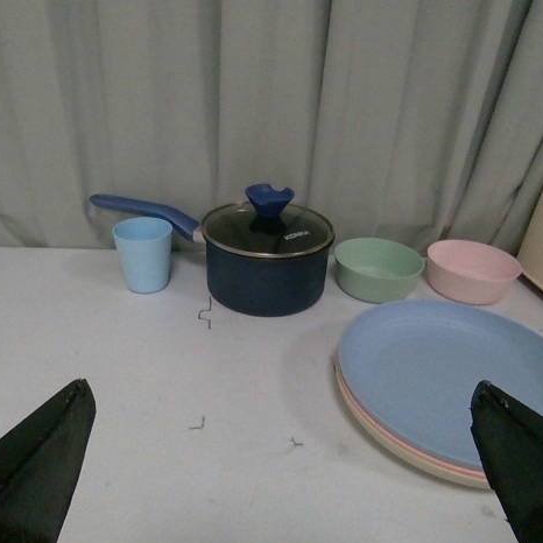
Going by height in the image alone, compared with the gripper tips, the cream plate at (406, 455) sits lower.
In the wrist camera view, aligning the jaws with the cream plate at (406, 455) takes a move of 0.134 meters right and 0.238 meters down.
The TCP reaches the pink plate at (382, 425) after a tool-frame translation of 0.119 meters right, 0.226 meters down and 0.201 meters forward.
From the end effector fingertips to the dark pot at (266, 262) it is 0.436 meters.
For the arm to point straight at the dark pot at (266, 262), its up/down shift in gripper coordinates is 0.174 meters down.
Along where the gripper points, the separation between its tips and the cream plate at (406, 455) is 0.180 meters.
